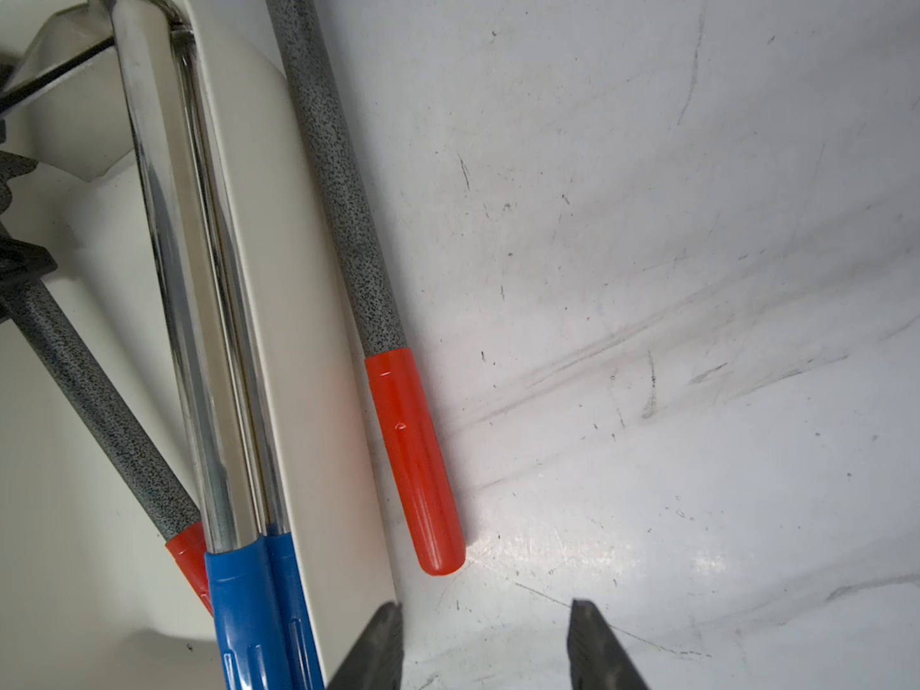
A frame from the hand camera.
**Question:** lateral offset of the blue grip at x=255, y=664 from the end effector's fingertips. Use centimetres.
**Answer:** left by 10.8 cm

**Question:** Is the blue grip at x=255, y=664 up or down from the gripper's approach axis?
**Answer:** down

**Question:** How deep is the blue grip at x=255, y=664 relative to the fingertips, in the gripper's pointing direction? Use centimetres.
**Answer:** ~5.8 cm

